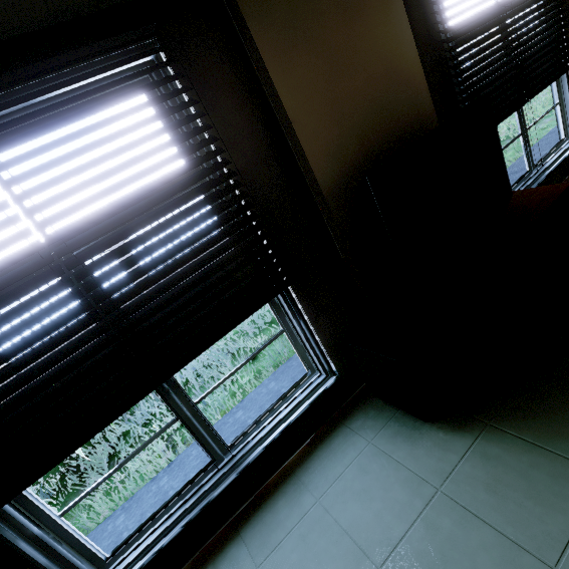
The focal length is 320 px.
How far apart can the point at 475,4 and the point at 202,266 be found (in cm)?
329

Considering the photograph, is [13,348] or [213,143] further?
[213,143]

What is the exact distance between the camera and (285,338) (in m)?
4.73

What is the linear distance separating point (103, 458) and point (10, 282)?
3.47m

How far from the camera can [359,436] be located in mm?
2247

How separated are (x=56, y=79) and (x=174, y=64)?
1.92ft

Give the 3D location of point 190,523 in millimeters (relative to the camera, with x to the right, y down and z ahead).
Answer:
(-605, 1521, 1981)

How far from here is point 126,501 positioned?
10.6ft

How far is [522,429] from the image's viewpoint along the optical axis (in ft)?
5.98

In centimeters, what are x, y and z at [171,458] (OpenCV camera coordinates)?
(-128, 195, 350)

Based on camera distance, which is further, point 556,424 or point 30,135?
point 556,424

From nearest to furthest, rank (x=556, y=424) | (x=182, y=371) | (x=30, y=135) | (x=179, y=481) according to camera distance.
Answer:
(x=30, y=135) < (x=556, y=424) < (x=179, y=481) < (x=182, y=371)

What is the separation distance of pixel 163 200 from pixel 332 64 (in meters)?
1.44

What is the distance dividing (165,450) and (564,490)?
3435mm

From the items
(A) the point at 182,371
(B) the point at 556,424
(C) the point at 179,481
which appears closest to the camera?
(B) the point at 556,424

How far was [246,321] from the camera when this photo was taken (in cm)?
585

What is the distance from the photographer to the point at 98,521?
3.21 m

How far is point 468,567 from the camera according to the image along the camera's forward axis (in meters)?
1.42

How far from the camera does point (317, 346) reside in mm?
2370

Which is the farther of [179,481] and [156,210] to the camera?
[179,481]

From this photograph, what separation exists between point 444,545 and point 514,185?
3.52 meters

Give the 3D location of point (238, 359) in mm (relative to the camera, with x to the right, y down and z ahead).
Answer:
(-674, 1080, 4543)

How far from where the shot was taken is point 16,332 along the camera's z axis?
1.43 meters
